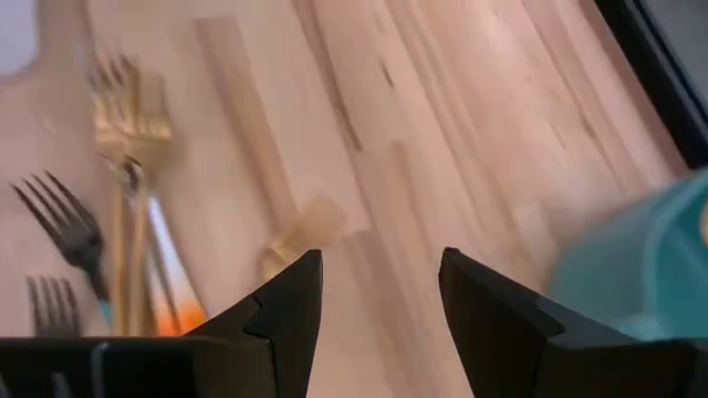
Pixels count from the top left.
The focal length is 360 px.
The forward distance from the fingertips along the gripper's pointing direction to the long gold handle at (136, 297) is 3 in.
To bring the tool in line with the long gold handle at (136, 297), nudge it left.
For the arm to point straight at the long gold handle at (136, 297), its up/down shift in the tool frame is 3 in down.
